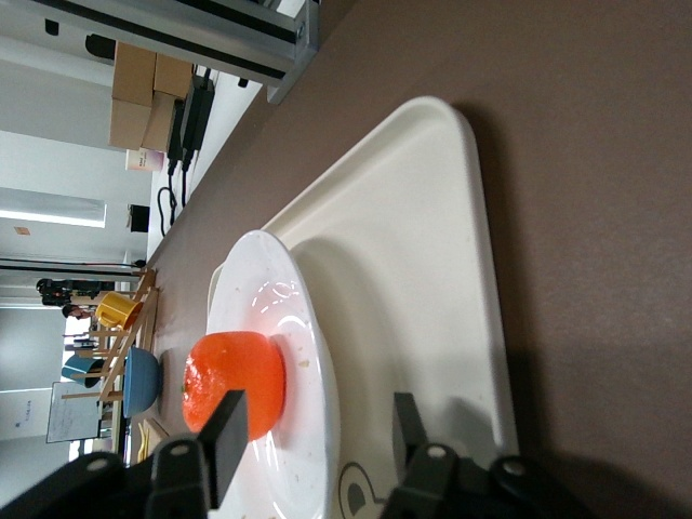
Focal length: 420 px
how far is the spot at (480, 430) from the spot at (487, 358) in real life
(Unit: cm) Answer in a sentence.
In the real scene, the spot at (487, 358) and the spot at (480, 430) are separated by 2.6cm, point to point.
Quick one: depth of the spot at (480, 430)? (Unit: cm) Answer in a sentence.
Measured from the camera, the spot at (480, 430) is 14.3cm away.
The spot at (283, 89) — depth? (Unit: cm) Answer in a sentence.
The estimated depth of the spot at (283, 89) from the camera is 33.4cm.
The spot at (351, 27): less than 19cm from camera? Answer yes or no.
no
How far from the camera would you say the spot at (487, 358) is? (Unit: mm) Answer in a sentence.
The spot at (487, 358) lies at roughly 139mm from the camera.
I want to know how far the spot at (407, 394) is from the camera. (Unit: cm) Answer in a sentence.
In this image, the depth of the spot at (407, 394) is roughly 15.0cm.
